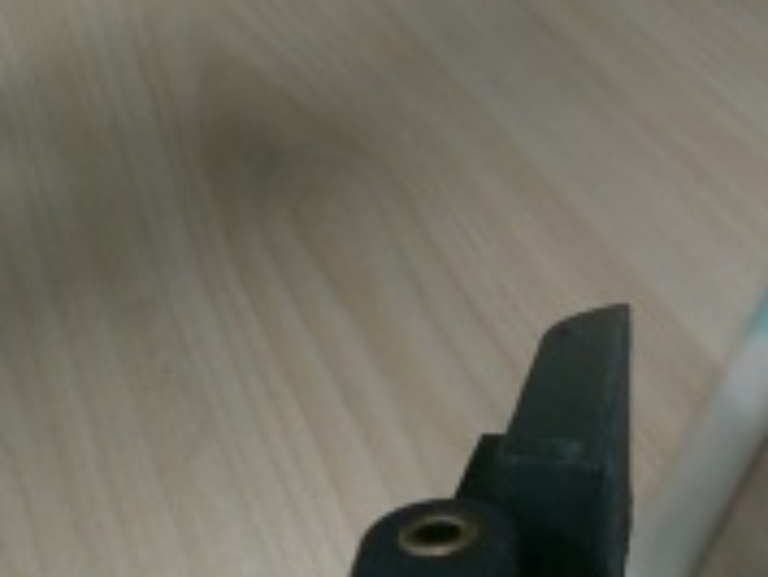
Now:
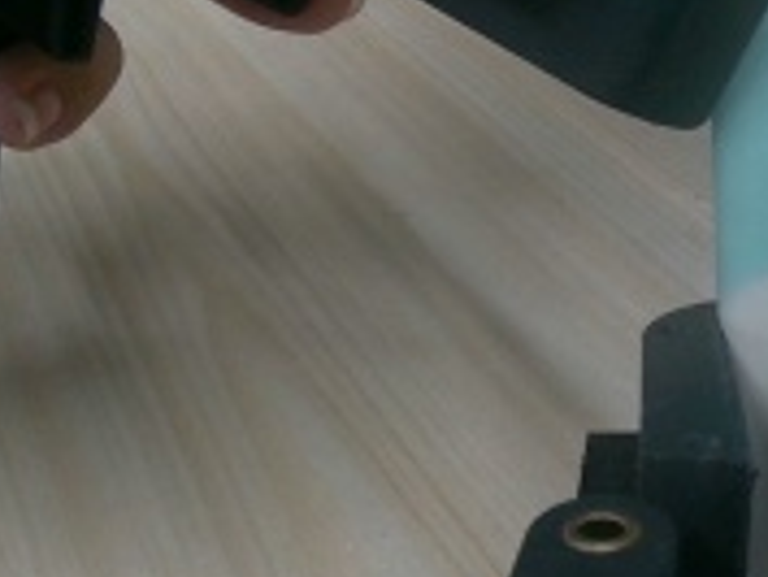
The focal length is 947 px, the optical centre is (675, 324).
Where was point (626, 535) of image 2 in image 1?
on the gripper
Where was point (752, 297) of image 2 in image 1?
moved
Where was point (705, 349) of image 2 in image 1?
on the gripper
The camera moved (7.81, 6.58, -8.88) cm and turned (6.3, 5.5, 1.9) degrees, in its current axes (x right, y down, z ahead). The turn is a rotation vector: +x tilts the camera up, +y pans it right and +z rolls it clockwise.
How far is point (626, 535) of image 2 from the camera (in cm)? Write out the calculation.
In image 1: it moves with the camera, so can't triangulate
Estimated depth ≈ 6.7 cm
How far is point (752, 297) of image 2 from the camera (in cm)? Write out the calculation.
In image 1: it moved, so can't triangulate
Estimated depth ≈ 9.1 cm
